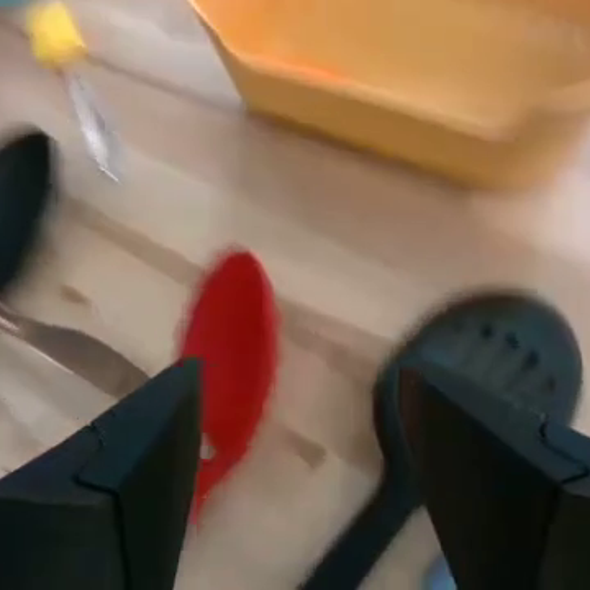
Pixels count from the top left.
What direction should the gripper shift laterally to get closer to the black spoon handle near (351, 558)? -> right
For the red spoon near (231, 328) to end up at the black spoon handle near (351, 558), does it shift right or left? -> right
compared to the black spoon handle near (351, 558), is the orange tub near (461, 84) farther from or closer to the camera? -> farther
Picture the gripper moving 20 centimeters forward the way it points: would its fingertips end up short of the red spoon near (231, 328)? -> no
